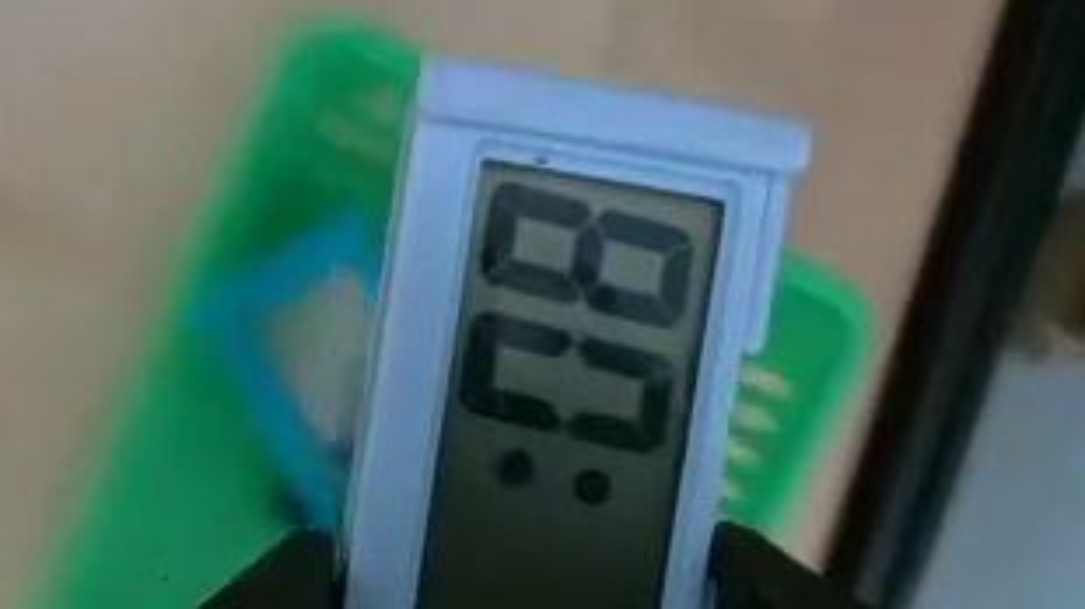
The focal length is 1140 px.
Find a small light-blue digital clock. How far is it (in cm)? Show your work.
Position in the image: (561, 446)
Edge pixels: (366, 411), (723, 467)
Span in the image = sqrt((723 - 366)^2 + (467 - 411)^2) = 361 px
Physical span: about 3.1 cm
Distance from the camera = focal length * physical span / span in the image = 1140 * 3.1 / 361 = 9.8 cm
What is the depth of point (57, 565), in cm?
22.5
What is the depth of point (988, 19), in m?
0.270
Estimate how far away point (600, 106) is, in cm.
9.6
